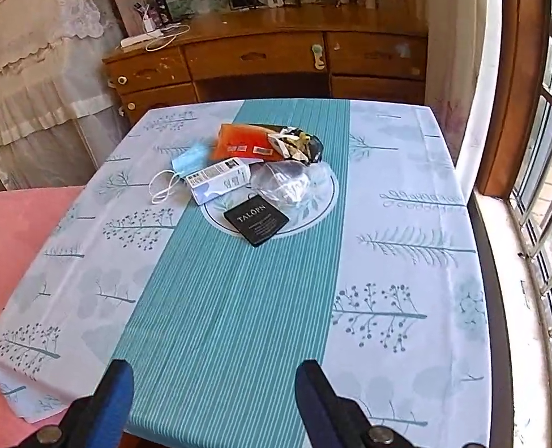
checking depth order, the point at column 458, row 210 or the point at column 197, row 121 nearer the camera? The point at column 458, row 210
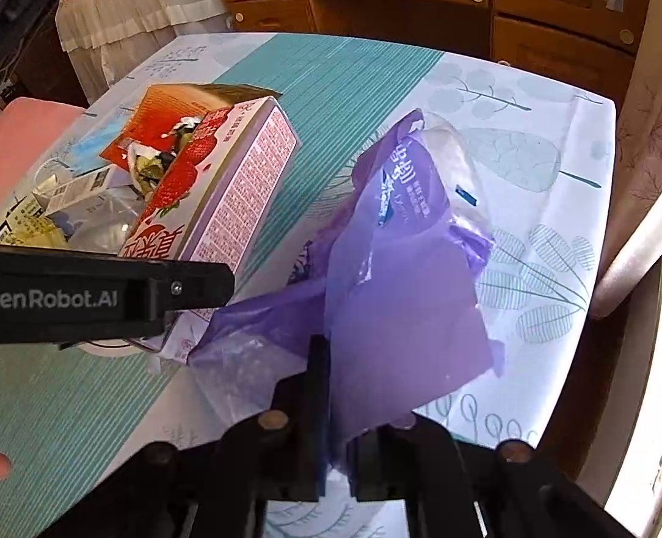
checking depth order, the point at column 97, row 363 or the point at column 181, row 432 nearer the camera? The point at column 181, row 432
